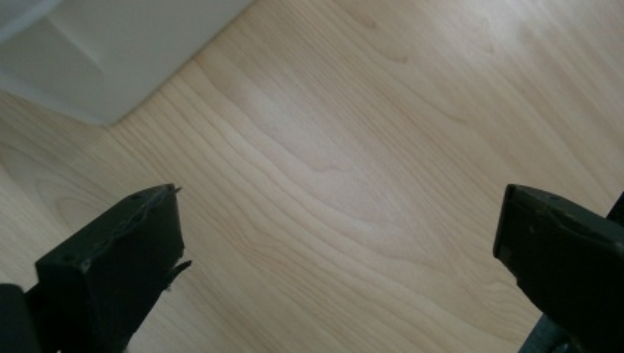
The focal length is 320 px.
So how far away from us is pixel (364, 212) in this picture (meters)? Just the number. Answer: 0.218
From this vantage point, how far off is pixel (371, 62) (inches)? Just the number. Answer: 8.9
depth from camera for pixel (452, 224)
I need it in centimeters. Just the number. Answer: 23.2
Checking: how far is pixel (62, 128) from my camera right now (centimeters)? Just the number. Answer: 18.1
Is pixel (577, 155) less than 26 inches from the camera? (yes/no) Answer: Yes.
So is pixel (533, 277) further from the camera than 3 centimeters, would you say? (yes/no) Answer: Yes.
